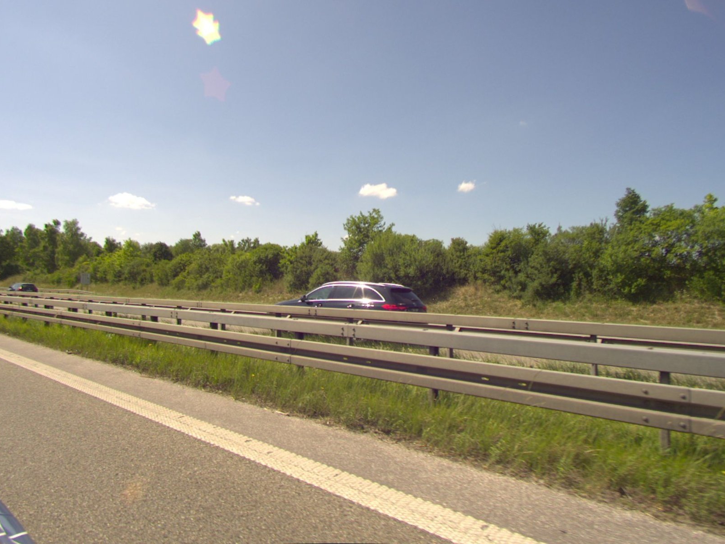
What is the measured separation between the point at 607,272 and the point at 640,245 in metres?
2.48

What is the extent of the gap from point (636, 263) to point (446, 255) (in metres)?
13.7

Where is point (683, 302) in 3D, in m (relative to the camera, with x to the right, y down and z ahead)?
(17.63, 1.62, 25.86)

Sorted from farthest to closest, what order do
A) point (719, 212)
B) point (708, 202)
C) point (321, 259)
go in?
point (321, 259) > point (708, 202) > point (719, 212)

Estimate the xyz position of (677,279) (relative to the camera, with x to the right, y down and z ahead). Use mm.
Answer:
(18387, 418, 27433)

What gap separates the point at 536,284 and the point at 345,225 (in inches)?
724

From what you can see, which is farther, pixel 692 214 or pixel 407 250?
pixel 407 250

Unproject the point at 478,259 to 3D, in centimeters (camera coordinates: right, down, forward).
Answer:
(875, -92, 3478)

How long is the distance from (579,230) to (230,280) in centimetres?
3683

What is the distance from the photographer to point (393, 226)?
42462mm

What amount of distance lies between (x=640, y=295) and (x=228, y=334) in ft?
82.9

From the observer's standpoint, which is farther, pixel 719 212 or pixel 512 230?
pixel 512 230

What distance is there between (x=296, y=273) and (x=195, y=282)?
19710mm

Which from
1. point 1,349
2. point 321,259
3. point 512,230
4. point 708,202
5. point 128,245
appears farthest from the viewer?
point 128,245

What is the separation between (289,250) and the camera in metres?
47.1

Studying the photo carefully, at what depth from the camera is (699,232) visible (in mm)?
26791

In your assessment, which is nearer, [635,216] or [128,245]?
[635,216]

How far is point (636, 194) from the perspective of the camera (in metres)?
29.4

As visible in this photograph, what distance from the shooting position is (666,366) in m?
3.49

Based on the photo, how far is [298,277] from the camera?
44.2 m

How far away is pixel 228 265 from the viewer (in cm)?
5597

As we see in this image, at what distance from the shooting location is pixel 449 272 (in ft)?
117

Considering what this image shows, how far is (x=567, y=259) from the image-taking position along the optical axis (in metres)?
30.1
